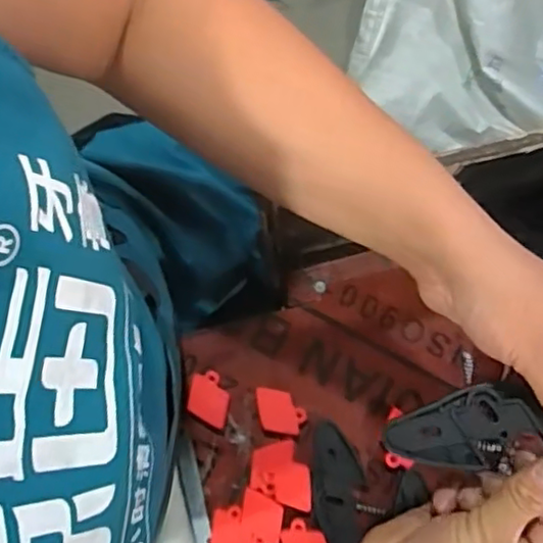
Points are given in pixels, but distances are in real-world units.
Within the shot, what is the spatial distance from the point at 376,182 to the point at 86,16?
0.507 ft

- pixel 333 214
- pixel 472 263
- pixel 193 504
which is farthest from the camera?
pixel 193 504

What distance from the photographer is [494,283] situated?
308 mm

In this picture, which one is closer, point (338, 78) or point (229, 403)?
point (338, 78)

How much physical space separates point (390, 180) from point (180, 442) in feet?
0.917

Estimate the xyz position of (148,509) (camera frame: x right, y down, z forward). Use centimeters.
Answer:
(-5.2, 10.2, 28.4)

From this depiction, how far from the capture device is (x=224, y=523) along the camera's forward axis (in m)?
0.484

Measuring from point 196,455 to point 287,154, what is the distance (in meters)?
0.271

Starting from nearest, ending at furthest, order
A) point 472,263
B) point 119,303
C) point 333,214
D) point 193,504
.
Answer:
point 119,303
point 472,263
point 333,214
point 193,504

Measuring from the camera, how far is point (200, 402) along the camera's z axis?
1.613 feet

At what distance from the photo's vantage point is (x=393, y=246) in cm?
33.2

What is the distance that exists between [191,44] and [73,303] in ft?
0.473

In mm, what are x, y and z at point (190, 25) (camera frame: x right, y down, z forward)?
(-38, -118, 312)

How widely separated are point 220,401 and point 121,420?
23.5 cm

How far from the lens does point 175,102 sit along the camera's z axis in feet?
1.082

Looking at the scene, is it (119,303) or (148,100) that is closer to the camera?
(119,303)

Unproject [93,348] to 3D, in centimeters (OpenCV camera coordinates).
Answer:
(-6.8, 3.0, 25.5)

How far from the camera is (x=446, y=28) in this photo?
1.273m

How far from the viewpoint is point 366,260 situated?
512 mm

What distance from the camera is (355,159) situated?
0.314 m

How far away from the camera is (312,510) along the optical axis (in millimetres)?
479

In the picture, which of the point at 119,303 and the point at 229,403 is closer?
the point at 119,303

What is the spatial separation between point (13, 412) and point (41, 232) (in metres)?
0.062
